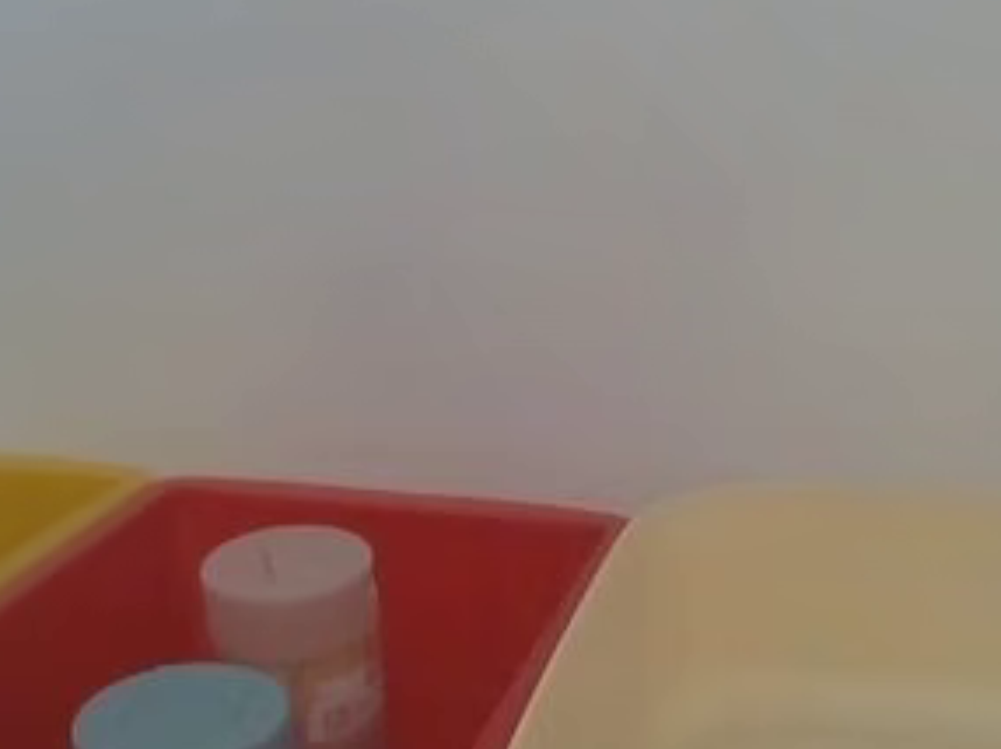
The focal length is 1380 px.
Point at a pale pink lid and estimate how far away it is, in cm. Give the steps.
Position in the image: (288, 593)
Edge pixels: (209, 608), (371, 581)
Span in pixels = √((371 − 209)² + (608 − 581)²) = 164 px
Real span ≈ 4.5 cm
Distance = focal length × real span ÷ span in pixels = 1380 × 4.5 ÷ 164 = 37.9 cm
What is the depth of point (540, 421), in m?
0.54
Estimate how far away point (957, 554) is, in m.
0.47
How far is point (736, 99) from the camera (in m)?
0.47
